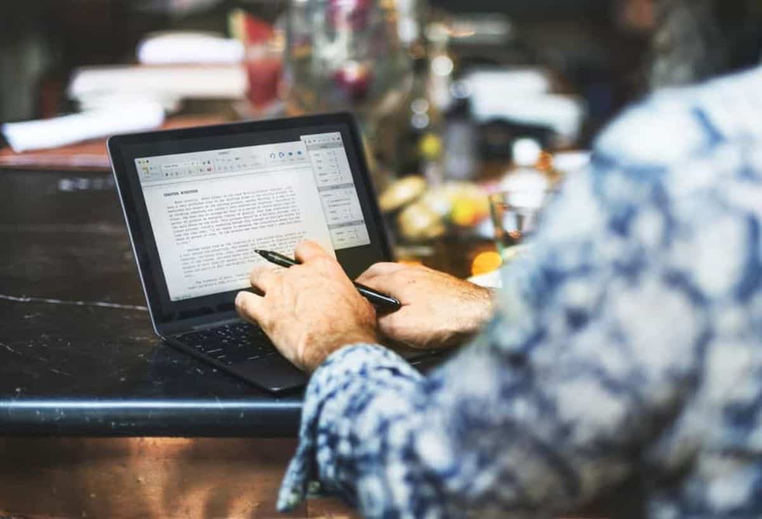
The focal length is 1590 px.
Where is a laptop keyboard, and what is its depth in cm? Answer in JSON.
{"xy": [230, 343], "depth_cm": 147.4}
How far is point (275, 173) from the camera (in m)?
1.60
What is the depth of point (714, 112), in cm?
109.1
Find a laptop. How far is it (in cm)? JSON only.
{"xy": [236, 218], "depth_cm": 155.5}
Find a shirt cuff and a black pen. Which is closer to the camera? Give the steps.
Shirt cuff: pixel (326, 391), depth: about 124.0 cm
Black pen: pixel (360, 287), depth: about 146.3 cm
Depths: 124.0 < 146.3
Answer: shirt cuff
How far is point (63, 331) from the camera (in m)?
1.53
